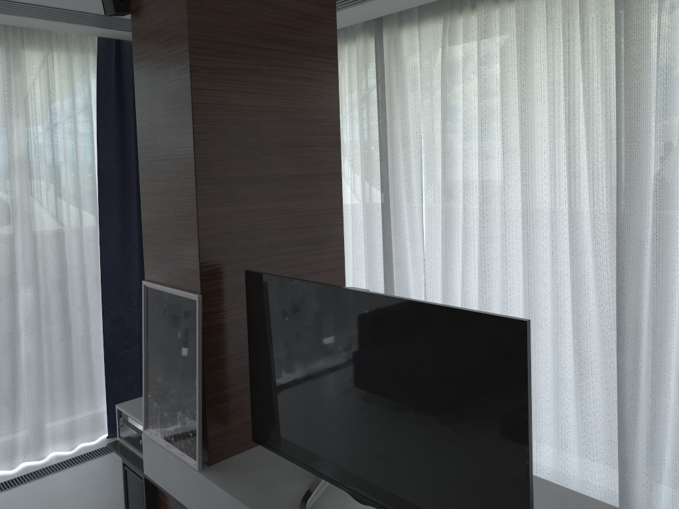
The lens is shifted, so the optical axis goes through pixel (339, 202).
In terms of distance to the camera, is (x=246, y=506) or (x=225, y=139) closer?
(x=246, y=506)

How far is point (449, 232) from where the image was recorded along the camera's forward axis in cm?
323

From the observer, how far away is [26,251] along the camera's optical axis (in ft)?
11.3

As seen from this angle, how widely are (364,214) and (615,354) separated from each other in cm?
162

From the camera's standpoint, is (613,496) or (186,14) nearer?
(186,14)

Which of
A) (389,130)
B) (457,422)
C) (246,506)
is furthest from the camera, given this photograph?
(389,130)

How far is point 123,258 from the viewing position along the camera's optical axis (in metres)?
3.80

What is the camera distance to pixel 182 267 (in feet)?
7.93

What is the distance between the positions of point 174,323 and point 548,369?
5.99ft

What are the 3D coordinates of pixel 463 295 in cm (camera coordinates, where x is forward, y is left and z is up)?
(321, -68, -51)

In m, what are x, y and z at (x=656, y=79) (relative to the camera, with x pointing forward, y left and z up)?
(2.46, -1.33, 0.51)

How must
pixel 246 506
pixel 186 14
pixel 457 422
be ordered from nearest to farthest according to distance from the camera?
pixel 457 422 → pixel 246 506 → pixel 186 14

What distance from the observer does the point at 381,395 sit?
1836 millimetres

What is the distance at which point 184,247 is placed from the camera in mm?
2390

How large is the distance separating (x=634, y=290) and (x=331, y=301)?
1433mm

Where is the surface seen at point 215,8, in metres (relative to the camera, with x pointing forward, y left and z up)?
(2.34, 0.50, 0.77)

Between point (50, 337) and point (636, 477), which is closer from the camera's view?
point (636, 477)

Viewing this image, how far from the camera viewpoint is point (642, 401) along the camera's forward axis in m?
2.55

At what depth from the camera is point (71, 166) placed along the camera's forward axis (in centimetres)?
360

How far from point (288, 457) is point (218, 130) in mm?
1295

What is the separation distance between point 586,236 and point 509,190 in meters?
0.44

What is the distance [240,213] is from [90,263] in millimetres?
1761

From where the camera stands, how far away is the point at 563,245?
2811mm
